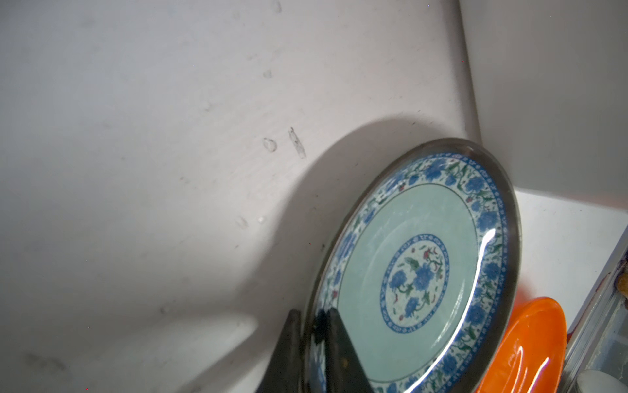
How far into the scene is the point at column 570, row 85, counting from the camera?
8.4cm

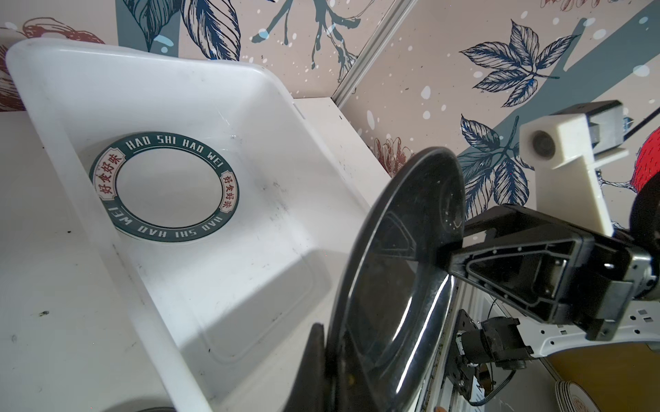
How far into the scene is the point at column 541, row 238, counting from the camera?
16.2cm

